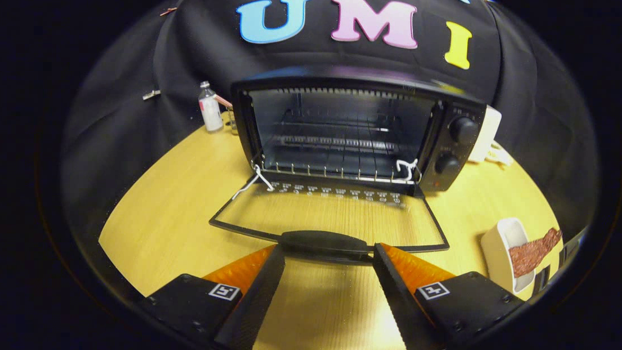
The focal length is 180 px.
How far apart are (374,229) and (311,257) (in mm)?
108

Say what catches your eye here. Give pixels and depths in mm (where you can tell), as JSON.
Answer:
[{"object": "wooden table", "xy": [176, 199], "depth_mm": 303}, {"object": "small bottle", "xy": [209, 109], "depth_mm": 443}, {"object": "black toaster oven", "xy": [350, 126]}, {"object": "wire rack", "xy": [333, 149]}, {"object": "white dish", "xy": [503, 253]}]

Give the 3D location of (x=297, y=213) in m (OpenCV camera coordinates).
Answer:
(-0.019, 0.062, 0.257)

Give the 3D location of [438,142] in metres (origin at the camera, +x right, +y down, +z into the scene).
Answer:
(0.160, -0.048, 0.191)

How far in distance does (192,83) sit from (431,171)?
933 mm

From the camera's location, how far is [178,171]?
15.30 inches

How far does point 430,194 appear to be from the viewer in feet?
0.858

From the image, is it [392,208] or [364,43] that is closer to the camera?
[392,208]

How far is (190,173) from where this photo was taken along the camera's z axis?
36.7 cm

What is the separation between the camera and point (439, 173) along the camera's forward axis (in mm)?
216

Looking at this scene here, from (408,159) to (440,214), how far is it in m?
0.114

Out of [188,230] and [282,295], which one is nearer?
[282,295]

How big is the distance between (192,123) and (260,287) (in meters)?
0.908

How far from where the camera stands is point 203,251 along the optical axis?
0.701 feet

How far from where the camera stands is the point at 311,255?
0.148m

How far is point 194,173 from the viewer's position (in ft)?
1.192

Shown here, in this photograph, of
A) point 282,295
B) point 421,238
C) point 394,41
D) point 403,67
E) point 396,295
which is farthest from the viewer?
point 403,67

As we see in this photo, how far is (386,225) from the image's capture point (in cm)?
22.2
